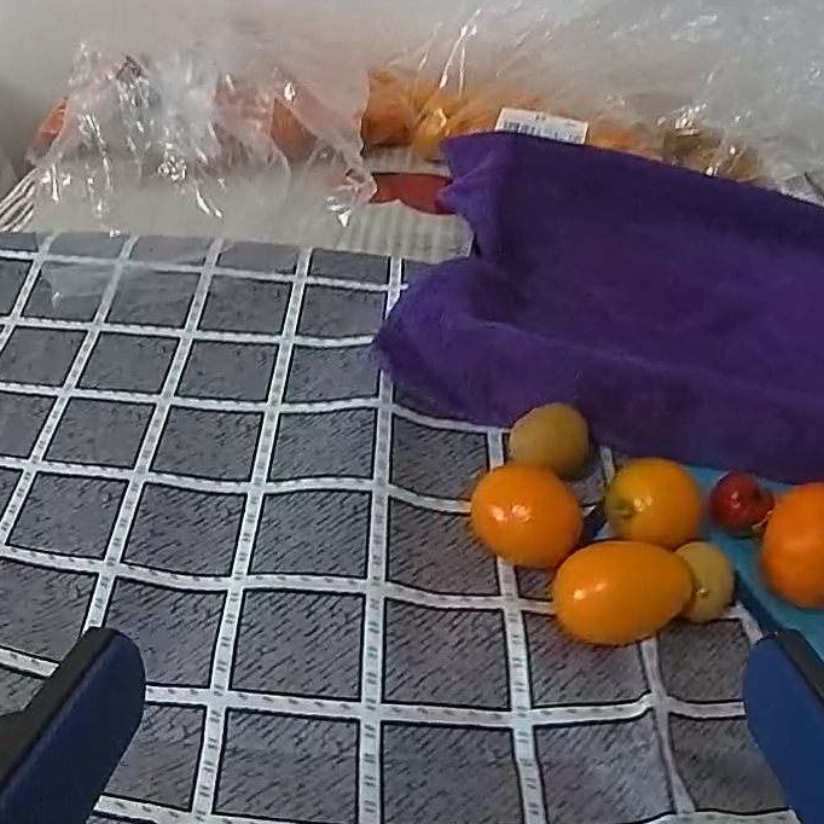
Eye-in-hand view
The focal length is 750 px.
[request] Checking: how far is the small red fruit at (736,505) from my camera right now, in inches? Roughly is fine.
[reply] Around 10in.
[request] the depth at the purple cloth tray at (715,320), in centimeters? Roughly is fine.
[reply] Around 34cm.
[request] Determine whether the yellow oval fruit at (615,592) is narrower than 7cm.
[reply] Yep.
